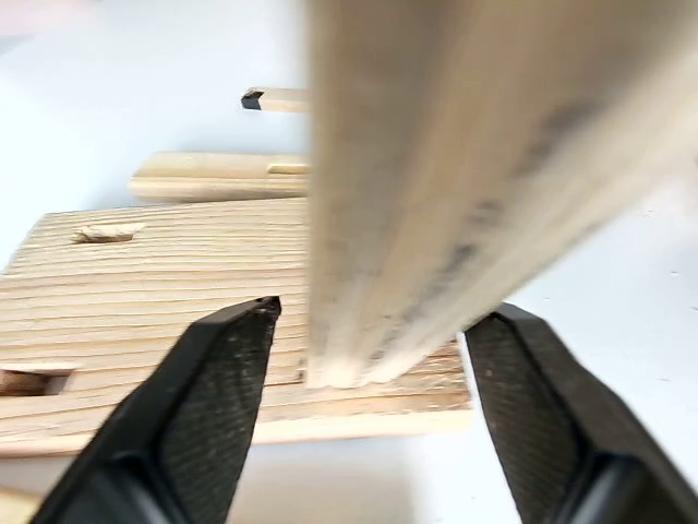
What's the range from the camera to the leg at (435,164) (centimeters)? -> I'd estimate 5.0 centimeters.
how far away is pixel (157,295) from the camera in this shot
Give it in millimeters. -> The depth is 165 millimeters.
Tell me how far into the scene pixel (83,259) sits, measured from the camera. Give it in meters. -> It's about 0.180 meters away.
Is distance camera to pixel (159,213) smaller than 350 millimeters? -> Yep
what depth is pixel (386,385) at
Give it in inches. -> The camera is 5.3 inches from pixel (386,385).
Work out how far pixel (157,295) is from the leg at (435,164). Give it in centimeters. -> I get 16.2 centimeters.
